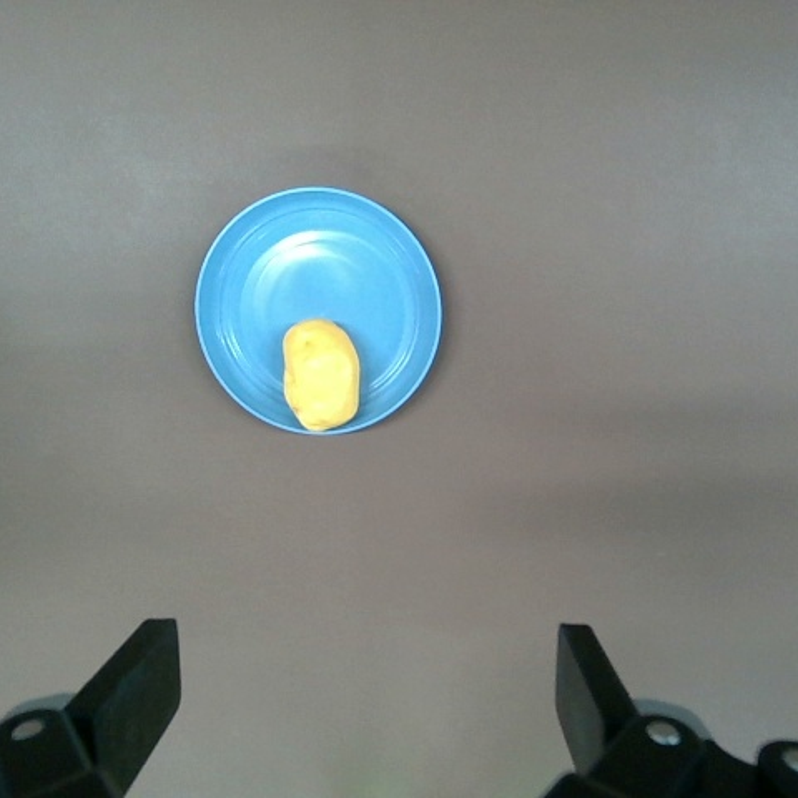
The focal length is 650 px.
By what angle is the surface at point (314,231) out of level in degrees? 9 degrees
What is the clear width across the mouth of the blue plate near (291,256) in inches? 7 in
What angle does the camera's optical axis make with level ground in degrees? 79 degrees
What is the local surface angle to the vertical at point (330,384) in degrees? 76 degrees
